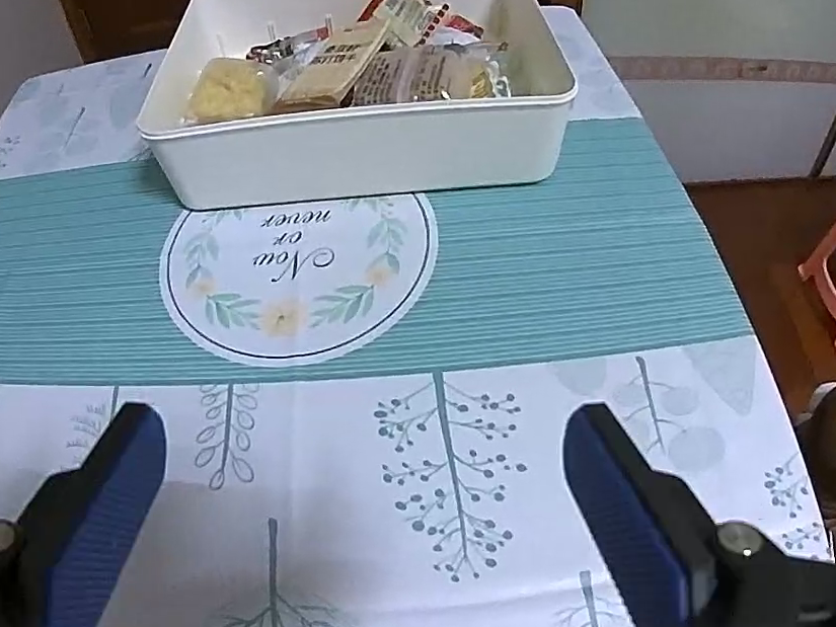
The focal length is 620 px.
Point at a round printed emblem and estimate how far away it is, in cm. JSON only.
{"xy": [297, 277], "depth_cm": 42.3}
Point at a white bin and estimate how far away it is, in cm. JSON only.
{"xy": [363, 160], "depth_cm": 43.2}
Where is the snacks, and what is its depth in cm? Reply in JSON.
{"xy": [353, 69], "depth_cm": 46.1}
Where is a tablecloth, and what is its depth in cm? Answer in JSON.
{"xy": [59, 297], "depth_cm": 43.2}
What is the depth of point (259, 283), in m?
0.42
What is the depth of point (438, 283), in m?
0.41
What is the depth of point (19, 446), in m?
0.35
